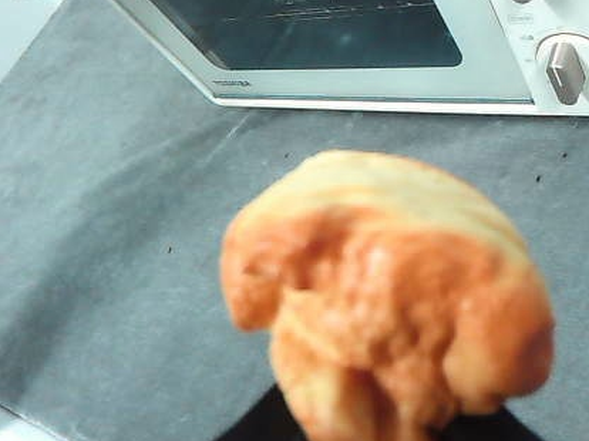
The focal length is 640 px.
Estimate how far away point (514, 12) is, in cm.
33.0
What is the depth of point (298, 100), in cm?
52.1
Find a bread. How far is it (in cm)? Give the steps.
Position in the image: (396, 289)
Opposite edges: (269, 189), (489, 412)
Size in the image = √((489 − 269)² + (412 − 189)²) = 313 px
True size ≈ 4.2 cm
Distance from the camera = focal length × true size ÷ size in the image = 640 × 4.2 ÷ 313 = 8.6 cm
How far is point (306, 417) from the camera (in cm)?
8.4
